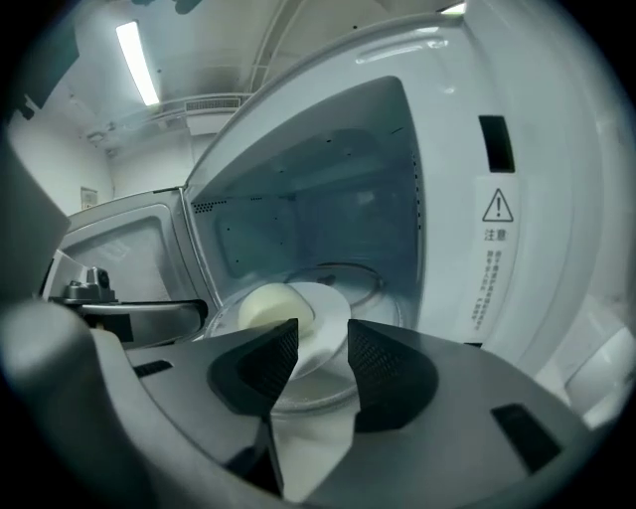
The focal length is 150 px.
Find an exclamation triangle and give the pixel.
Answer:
(497,206)

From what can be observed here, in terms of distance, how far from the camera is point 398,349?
2.37 inches

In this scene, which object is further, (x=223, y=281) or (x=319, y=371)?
(x=223, y=281)

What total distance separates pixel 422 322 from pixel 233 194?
0.290m

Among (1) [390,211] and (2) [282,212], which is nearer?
(1) [390,211]

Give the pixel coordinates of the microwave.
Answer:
[557, 149]

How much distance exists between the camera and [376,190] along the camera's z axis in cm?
27.4

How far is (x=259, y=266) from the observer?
313mm

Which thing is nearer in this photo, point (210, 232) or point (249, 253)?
point (210, 232)

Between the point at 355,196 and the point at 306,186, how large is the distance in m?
0.112

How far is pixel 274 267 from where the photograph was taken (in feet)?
1.117

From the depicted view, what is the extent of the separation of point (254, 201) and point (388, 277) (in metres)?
0.292

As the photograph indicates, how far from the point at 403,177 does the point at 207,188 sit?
30.1cm

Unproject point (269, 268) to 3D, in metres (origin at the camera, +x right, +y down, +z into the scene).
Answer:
(-0.111, 0.046, 0.328)

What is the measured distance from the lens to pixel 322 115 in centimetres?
6.6

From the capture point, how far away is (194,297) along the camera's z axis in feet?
0.639

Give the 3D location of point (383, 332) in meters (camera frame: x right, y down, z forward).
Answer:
(0.038, 0.049, 0.076)

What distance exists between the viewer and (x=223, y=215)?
23.4 cm

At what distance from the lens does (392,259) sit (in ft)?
0.966

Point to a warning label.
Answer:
[494,260]
